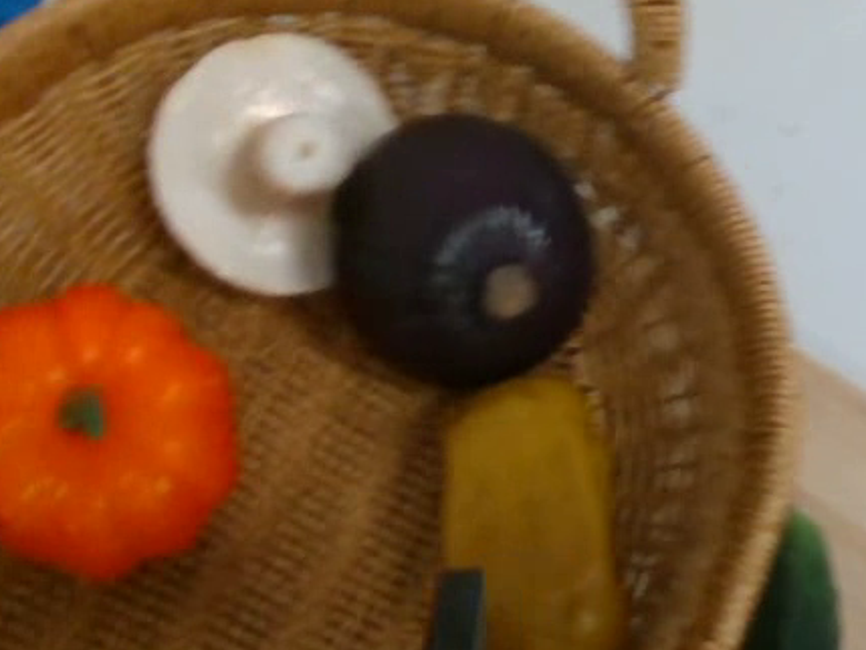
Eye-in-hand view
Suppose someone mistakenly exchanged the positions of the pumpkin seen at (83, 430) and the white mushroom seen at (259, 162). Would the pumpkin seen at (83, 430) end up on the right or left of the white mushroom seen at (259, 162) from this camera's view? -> right
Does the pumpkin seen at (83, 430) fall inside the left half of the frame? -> yes
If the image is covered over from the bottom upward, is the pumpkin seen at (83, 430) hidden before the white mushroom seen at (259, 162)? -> yes
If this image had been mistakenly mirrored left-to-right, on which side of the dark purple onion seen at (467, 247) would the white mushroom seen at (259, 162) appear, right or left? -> right
